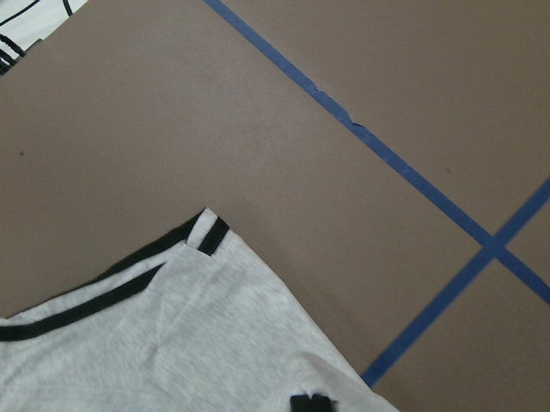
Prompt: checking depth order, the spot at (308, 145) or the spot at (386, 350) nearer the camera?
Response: spot at (386, 350)

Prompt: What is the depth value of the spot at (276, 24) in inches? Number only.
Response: 13.6

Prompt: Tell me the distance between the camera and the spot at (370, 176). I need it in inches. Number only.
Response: 11.8

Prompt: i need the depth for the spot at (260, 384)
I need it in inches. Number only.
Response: 10.7

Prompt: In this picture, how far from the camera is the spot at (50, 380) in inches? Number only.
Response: 11.6

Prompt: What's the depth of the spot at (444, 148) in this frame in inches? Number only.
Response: 11.7

